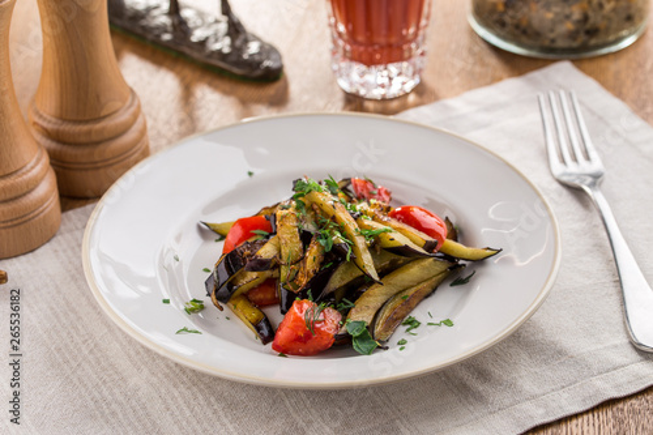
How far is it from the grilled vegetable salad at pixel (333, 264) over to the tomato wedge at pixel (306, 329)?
3.9 cm
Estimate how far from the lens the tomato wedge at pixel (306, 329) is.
51.2 cm
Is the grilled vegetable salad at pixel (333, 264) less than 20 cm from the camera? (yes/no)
no
